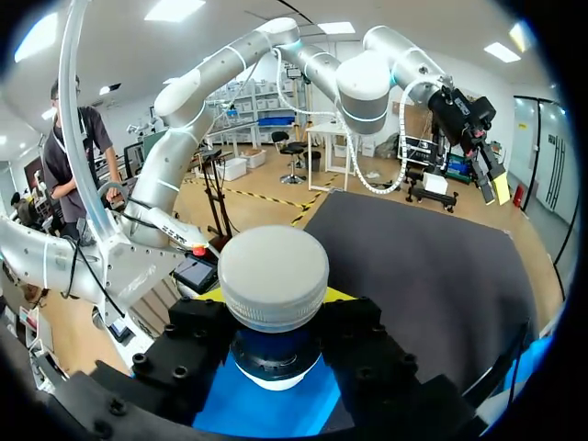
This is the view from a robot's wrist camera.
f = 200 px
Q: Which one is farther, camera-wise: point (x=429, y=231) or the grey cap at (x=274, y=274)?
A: point (x=429, y=231)
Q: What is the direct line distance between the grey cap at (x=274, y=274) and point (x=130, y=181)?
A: 130.8 centimeters
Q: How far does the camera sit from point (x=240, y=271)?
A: 6.9 centimeters
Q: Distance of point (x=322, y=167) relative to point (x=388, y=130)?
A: 177.3 centimeters
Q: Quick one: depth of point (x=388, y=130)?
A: 316.8 centimeters
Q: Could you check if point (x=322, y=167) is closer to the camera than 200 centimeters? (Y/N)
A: N
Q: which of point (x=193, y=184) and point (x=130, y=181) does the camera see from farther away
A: point (x=193, y=184)
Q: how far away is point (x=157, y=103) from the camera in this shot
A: 34.4 centimeters
